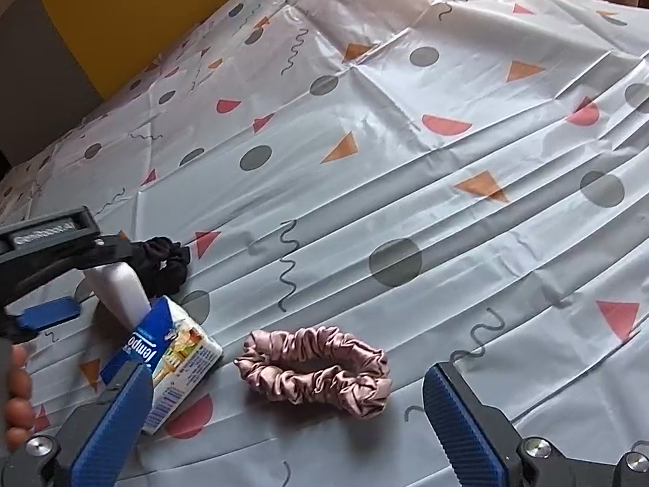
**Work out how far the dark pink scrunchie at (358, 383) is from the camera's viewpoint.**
That's 6.7 in.

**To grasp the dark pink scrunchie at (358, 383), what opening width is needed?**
Maybe 1.5 in.

